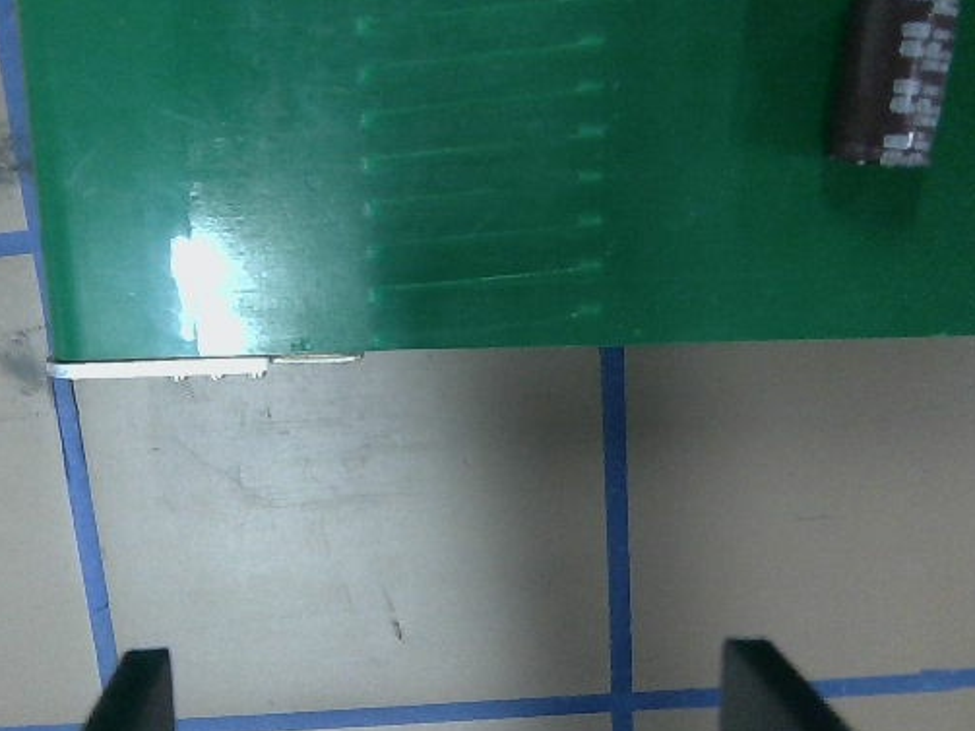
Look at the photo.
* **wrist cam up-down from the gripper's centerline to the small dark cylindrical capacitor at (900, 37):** up 0.142m
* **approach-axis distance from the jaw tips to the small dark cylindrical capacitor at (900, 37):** 0.144m
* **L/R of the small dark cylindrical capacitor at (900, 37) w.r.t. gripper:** right
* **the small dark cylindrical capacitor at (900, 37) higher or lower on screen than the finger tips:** higher
